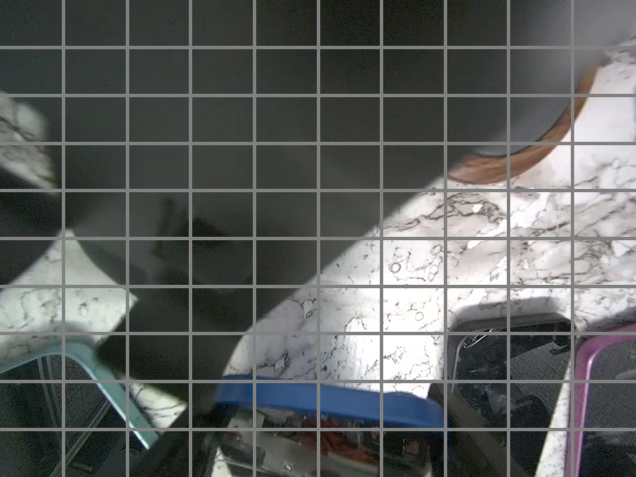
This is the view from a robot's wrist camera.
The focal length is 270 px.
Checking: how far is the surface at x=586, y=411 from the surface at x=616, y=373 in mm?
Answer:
29
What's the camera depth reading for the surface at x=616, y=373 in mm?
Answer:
158
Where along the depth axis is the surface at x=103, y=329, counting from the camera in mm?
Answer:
117
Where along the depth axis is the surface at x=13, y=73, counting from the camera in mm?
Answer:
90
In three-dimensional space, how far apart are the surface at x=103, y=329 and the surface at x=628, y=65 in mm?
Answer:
256
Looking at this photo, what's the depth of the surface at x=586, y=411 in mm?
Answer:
165
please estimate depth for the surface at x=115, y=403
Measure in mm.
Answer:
117
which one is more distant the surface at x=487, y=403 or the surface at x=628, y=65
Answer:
surface at x=487, y=403
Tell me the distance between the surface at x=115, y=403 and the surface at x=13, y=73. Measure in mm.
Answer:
123
